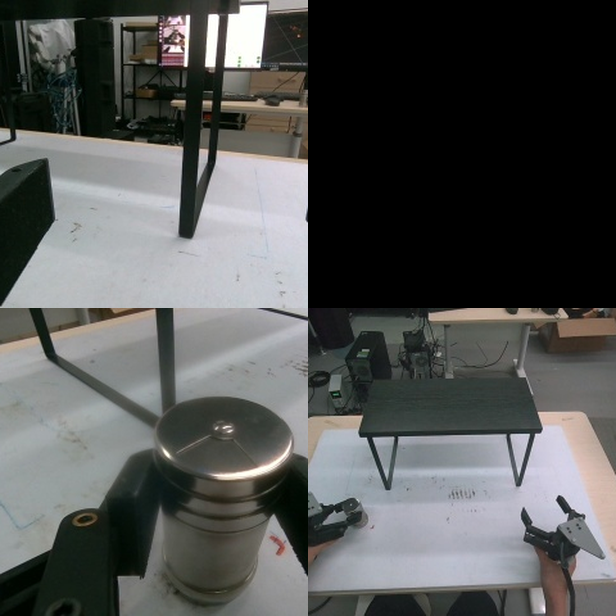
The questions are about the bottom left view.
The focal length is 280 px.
- range to the steel canister seen at (224, 494): 6.7 cm.
- nearest to cam (the surface at (198, 501)|the surface at (184, 322)): The surface at (198, 501).
- camera range to the surface at (94, 539): 6.4 cm.
- range to the surface at (288, 361): 29.8 cm.
- the surface at (180, 555) range from camera: 9.0 cm.
- distance from the surface at (94, 539) to the steel canister seen at (224, 494): 3.2 cm.
- depth of the surface at (186, 428): 7.9 cm.
- sensor-to-surface at (220, 352) distance: 32.3 cm.
